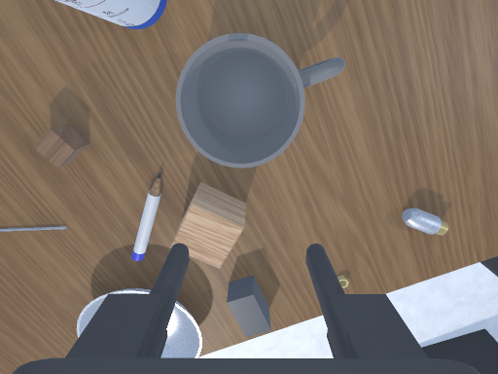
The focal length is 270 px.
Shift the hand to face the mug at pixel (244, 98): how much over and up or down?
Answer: Roughly 0.003 meters to the left and 0.067 meters up.
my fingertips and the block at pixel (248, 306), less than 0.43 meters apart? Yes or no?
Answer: yes
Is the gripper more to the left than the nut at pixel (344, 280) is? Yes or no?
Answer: yes
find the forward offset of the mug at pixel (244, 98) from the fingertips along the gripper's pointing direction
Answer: I'd say 0.144 meters.
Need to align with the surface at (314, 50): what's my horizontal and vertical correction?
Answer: You'd go 0.057 meters to the right and 0.107 meters up.
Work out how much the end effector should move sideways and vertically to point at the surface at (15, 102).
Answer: Adjust 0.215 meters to the left and 0.063 meters up.
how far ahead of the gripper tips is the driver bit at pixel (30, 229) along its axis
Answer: Around 0.152 meters forward.
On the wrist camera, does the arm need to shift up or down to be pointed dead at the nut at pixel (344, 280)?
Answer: The answer is down.
